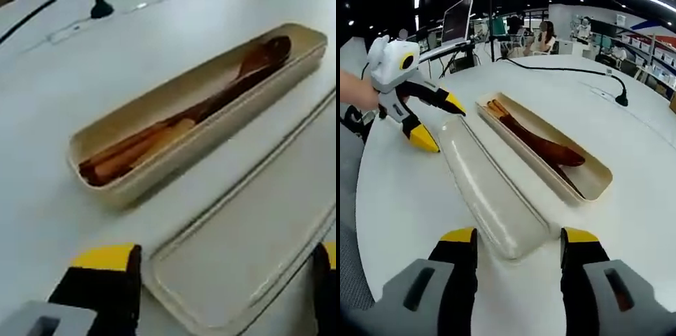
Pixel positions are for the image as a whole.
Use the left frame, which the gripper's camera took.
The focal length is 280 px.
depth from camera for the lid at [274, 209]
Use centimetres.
approximately 13.7 cm
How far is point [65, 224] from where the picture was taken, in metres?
approximately 0.153 m
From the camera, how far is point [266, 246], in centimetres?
approximately 12.5 cm
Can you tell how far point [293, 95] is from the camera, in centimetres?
approximately 19.1 cm
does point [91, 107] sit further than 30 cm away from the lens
no
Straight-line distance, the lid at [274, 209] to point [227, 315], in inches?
approximately 2.4 in
